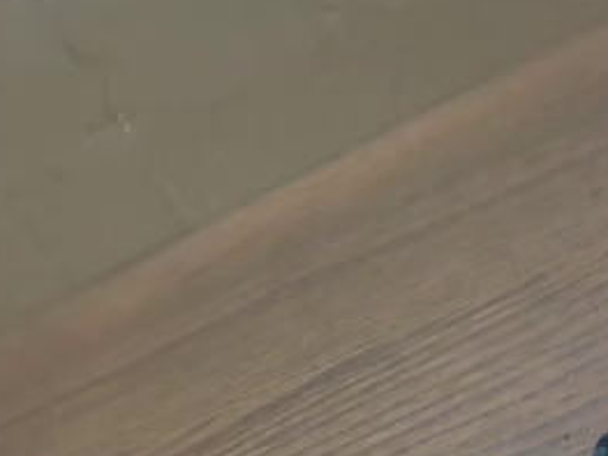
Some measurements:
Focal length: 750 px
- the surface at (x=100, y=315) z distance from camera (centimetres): 61.7
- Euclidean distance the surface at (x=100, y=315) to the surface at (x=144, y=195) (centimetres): 11.0
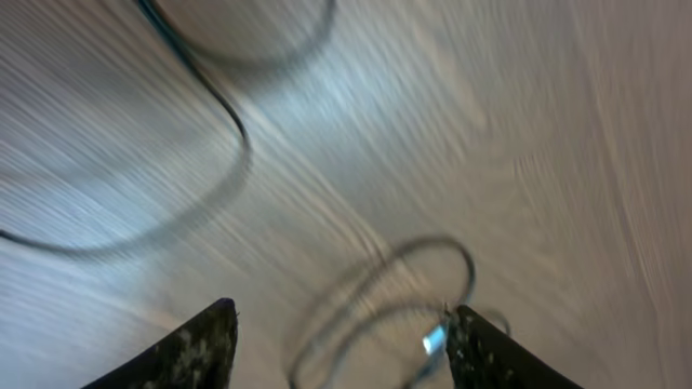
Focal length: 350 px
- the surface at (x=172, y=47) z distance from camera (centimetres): 19.1
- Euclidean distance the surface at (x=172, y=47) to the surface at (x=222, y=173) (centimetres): 7.9
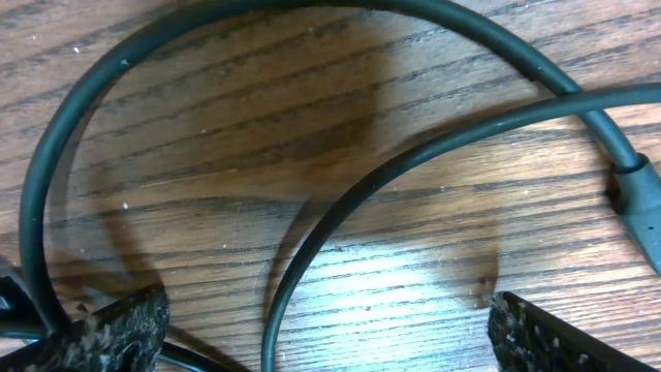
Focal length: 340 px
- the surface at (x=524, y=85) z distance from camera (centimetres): 7.4
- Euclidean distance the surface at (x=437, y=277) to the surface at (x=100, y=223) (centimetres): 9.1
